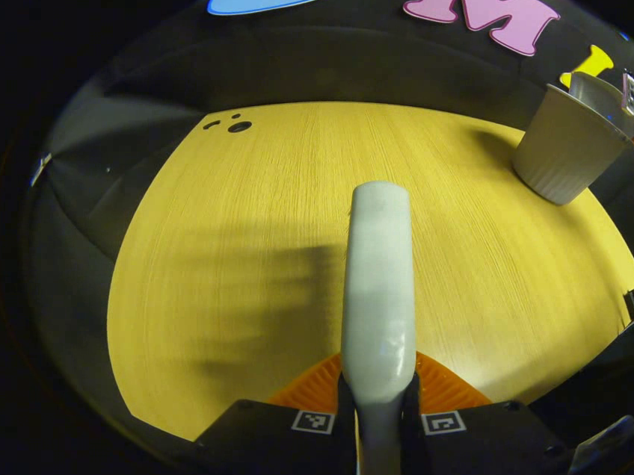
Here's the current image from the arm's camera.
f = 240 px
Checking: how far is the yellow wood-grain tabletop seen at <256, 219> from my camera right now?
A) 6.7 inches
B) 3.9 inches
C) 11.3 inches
C
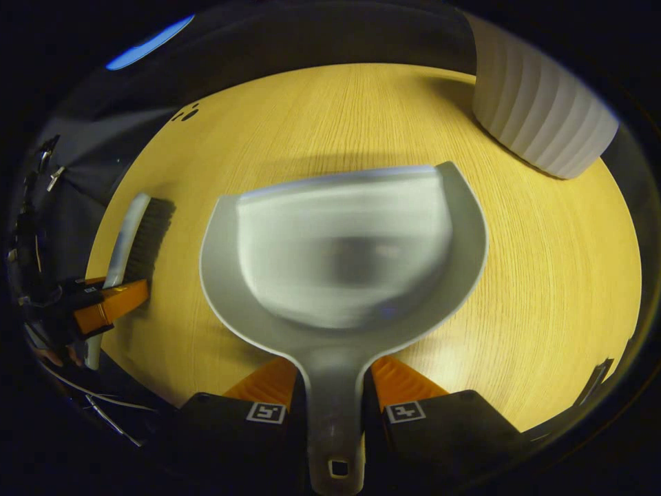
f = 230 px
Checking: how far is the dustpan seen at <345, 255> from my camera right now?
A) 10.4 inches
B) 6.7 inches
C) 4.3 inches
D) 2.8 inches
B
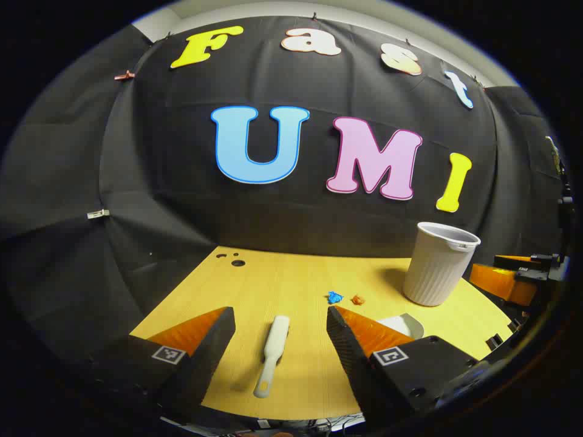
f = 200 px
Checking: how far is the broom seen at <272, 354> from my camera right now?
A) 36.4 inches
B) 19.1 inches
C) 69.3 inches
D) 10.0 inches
D
